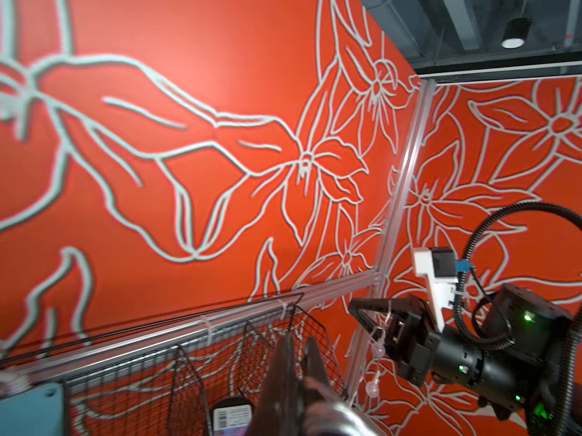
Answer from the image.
Input: Give the depth of the sticker near [231, 416] relative to the camera.
Output: The depth is 14.5 in.
Input: How far does the point at [237, 121] lie from the point of view of this shot?
Output: Depth: 13.3 in.
Input: The point at [88, 293] vs the point at [34, 88]: how much deeper into the scene is the first?
Output: Just about 2.8 in.
Input: I want to know how far the point at [379, 198] is from the camera.
Output: I'd say 26.5 in.
Input: Which is further off, the point at [45, 20] or the point at [374, 158]?
Output: The more distant is the point at [374, 158].
Input: what is distance of the point at [374, 328] to the camera
Output: Roughly 12.8 in.
Input: How much is the distance from the sticker near [231, 416] to the point at [88, 293]?
Output: 9.9 in
